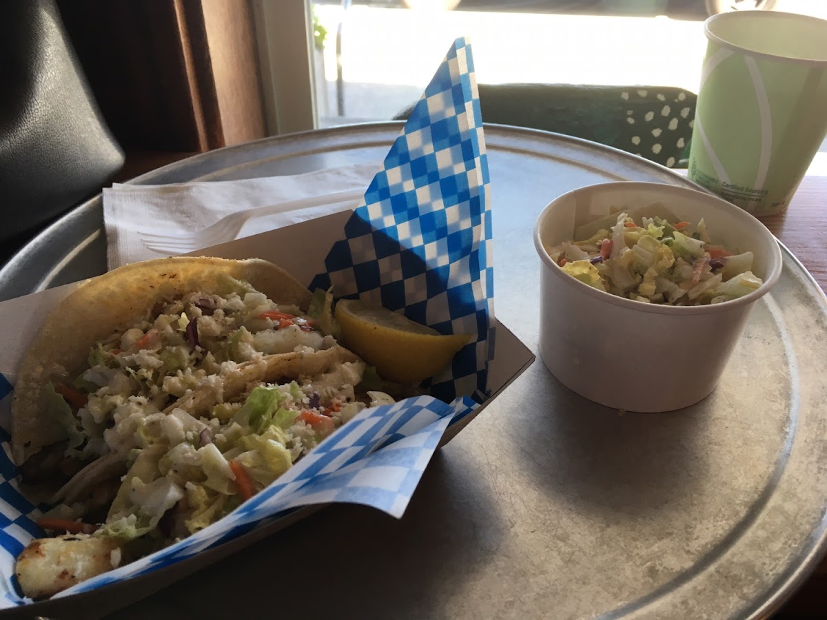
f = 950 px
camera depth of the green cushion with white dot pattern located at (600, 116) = 27 inches.
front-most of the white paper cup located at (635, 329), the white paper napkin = The white paper cup.
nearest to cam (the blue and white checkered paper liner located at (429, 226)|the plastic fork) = The blue and white checkered paper liner.
